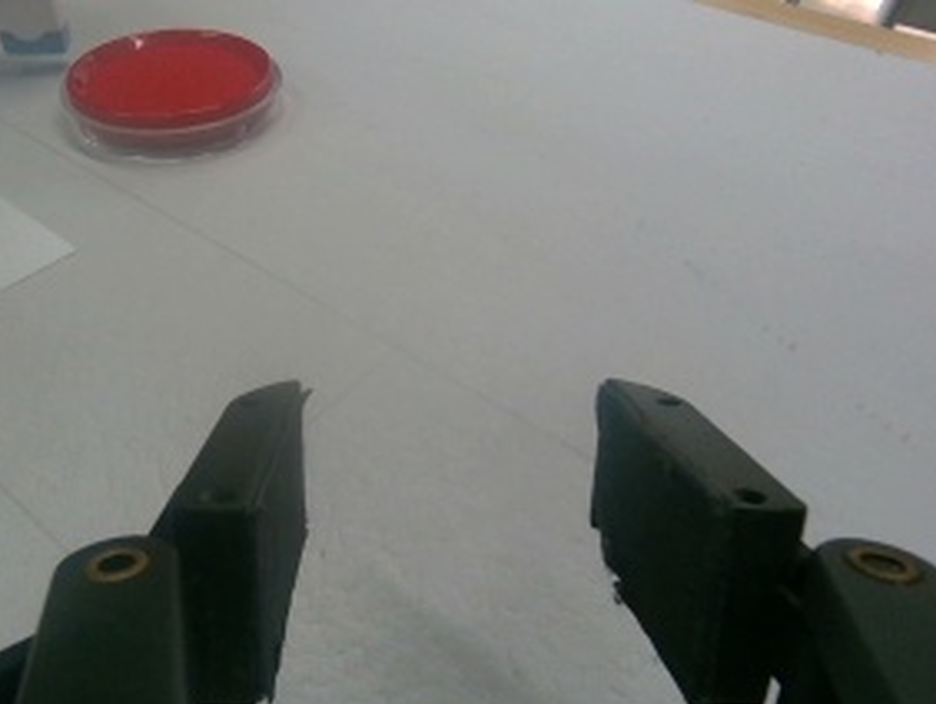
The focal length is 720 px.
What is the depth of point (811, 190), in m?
0.247
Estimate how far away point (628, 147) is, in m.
0.264
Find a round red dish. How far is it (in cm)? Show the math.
Position in the image: (170, 91)
Endpoints: (68, 91), (273, 91)
Size in the image = 273 − 68 = 205 px
Physical size ≈ 7.3 cm
Distance = focal length × physical size / size in the image = 720 × 7.3 / 205 = 25.6 cm
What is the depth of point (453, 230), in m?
0.226
